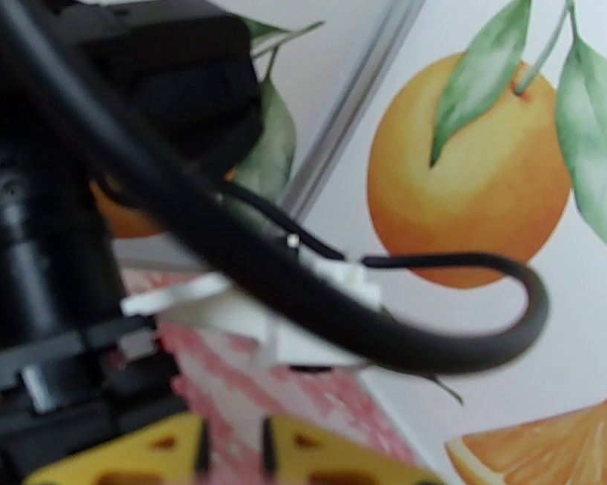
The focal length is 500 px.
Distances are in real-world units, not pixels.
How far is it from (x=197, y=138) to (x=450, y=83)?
1.525ft

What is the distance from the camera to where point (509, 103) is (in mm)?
498

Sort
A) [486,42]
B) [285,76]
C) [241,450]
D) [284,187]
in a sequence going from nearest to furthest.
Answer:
[241,450], [486,42], [285,76], [284,187]

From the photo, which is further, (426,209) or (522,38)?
(426,209)

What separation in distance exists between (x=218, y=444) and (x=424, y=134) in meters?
0.418

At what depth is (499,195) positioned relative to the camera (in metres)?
0.505

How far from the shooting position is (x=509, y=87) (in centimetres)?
49.8

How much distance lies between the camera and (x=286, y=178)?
69.5 centimetres

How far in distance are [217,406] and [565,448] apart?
0.355 metres

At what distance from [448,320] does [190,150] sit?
1.433 feet

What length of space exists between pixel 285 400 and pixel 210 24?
1.327 ft

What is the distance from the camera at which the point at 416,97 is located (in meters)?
0.592

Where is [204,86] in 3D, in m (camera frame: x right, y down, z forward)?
(-0.035, -0.056, 0.168)

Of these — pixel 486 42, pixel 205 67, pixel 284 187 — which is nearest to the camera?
pixel 205 67

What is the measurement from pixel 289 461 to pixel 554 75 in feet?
1.696

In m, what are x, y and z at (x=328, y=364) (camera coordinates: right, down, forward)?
(0.010, 0.044, 0.174)

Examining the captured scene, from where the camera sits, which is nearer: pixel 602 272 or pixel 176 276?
pixel 602 272

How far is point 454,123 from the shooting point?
21.67 inches

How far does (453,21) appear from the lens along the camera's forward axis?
1.804 feet

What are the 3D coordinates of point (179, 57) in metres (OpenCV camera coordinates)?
(-0.042, -0.065, 0.161)

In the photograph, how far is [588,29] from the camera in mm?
421

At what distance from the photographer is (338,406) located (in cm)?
51.7
